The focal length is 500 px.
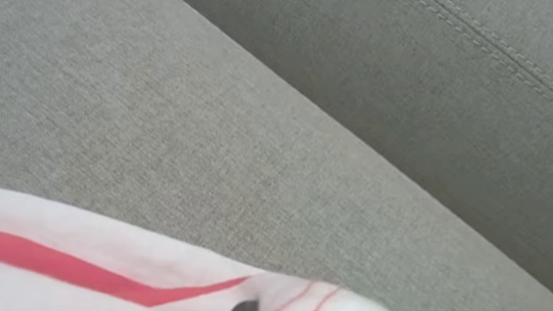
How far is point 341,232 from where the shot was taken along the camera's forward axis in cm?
18.0

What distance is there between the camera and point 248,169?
18.4 cm

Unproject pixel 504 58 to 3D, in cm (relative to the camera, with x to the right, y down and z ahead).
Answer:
(13.5, -5.5, 32.3)

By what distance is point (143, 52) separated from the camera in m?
0.203

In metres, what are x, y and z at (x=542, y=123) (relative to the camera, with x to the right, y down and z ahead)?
(0.160, -0.018, 0.321)

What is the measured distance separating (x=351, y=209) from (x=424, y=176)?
0.591 feet

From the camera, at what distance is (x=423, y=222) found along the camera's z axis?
0.672ft

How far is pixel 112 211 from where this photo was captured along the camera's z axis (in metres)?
0.151

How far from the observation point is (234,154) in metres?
0.186

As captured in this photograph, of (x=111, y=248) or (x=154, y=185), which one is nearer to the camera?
(x=111, y=248)

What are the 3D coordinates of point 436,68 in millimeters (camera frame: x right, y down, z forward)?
(98, -51, 333)

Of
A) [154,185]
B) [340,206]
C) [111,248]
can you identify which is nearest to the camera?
[111,248]

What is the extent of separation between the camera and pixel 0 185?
5.73 inches

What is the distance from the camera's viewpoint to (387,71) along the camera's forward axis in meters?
0.345

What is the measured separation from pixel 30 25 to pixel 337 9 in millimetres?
206

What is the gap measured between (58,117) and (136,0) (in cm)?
7.4

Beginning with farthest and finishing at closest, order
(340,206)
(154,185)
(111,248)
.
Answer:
(340,206)
(154,185)
(111,248)

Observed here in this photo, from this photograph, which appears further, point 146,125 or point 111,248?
point 146,125

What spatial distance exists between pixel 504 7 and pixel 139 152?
25.7cm

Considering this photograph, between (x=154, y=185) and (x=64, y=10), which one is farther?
(x=64, y=10)

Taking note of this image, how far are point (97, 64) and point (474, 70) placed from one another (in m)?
0.230

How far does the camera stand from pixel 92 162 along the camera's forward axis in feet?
0.529

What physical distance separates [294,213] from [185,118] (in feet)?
0.173
